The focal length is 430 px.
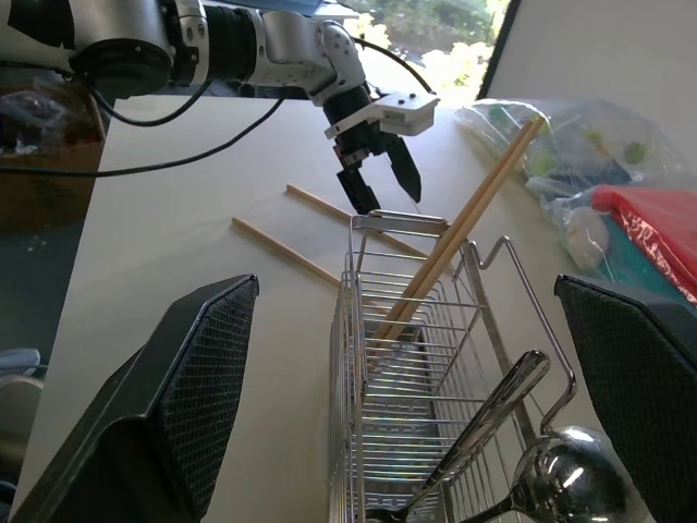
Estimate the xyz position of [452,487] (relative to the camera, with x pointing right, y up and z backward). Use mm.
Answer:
(77, -160, -299)

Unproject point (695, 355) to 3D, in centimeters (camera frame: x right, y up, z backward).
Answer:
(5.2, -1.4, -6.2)

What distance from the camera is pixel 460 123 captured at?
78.5 cm

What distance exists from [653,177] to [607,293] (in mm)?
693

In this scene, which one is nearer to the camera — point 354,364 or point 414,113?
point 354,364

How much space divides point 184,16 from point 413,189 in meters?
0.27

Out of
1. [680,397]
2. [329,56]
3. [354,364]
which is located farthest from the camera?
[329,56]

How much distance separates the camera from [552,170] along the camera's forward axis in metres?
0.61

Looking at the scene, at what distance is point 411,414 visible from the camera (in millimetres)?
343

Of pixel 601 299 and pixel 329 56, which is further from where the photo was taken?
pixel 329 56

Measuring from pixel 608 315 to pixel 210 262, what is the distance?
40.7 centimetres

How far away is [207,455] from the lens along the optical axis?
0.231 feet

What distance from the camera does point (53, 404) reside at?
31.3cm

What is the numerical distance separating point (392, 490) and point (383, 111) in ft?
1.01

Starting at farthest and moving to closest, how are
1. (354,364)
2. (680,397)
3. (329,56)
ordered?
1. (329,56)
2. (354,364)
3. (680,397)

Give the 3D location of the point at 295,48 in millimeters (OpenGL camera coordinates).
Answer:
(-38, 171, -345)

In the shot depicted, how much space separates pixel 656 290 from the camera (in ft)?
1.41

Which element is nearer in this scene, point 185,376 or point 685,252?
point 185,376

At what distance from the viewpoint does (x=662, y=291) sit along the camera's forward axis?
0.42 meters

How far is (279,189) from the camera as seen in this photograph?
0.56m

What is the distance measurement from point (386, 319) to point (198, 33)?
0.25 metres

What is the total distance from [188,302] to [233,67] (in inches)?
11.87

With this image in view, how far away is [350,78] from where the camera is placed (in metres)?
0.39
